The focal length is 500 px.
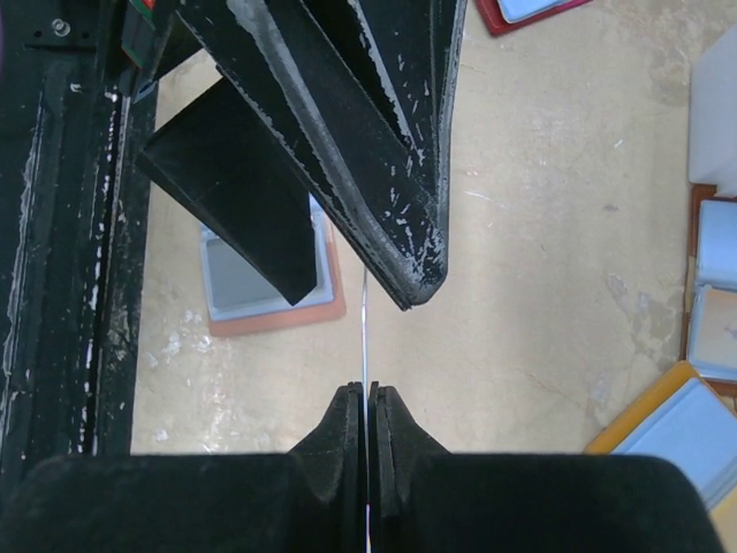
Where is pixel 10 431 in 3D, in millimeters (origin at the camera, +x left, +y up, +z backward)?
(276, -120, -384)

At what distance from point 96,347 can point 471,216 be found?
0.313 m

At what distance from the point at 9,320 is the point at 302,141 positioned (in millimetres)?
398

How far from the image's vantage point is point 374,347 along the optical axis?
1.260 feet

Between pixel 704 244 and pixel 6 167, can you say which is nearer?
pixel 704 244

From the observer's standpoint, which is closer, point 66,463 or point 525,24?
point 66,463

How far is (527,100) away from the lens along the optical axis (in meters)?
0.404

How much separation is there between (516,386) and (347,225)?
300mm

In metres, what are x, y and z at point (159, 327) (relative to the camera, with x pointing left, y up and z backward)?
(0.165, -0.040, -0.395)

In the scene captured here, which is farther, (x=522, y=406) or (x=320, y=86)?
(x=522, y=406)

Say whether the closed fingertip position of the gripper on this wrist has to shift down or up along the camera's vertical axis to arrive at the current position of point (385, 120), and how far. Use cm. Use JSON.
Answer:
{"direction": "up", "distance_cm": 7.3}

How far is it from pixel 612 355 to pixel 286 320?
25.0 centimetres

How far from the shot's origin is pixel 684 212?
1.269 feet

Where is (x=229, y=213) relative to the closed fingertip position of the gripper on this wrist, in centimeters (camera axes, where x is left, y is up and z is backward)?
(4.9, 6.0, -3.2)

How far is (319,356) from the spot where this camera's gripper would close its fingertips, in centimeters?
24.4

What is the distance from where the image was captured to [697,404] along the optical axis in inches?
14.04

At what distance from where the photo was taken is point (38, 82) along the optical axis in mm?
418

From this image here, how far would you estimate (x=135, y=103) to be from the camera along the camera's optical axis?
1.374 feet

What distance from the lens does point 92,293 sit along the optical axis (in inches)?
15.64

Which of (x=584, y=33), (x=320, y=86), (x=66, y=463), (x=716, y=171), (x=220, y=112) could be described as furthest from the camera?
(x=584, y=33)

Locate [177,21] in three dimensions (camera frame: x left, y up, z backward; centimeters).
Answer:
(3.9, 5.2, -10.3)

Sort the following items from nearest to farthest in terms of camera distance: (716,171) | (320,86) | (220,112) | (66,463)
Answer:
(66,463) → (320,86) → (220,112) → (716,171)

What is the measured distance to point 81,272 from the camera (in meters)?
0.399

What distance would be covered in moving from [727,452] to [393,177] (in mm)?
379

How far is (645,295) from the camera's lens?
380 millimetres

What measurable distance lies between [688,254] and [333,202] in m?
0.371

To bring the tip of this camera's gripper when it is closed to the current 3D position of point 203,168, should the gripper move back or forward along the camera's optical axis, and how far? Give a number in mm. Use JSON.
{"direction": "forward", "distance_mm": 28}
